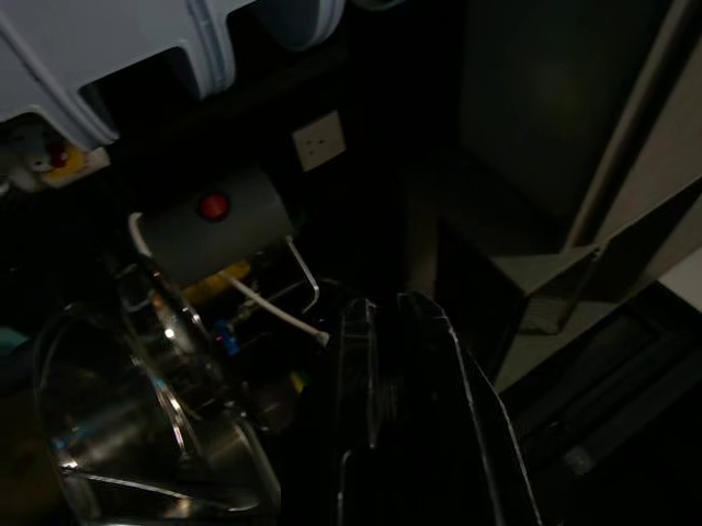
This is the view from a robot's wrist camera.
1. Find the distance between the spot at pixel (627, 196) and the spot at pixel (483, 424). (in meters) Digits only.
0.763
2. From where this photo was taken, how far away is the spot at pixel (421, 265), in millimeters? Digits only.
1036
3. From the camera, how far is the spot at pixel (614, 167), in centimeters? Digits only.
63.5
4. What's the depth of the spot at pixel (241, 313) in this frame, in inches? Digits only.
32.2
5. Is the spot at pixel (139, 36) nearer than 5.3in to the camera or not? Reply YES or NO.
NO.
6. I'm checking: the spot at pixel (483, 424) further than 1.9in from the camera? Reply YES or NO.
YES.
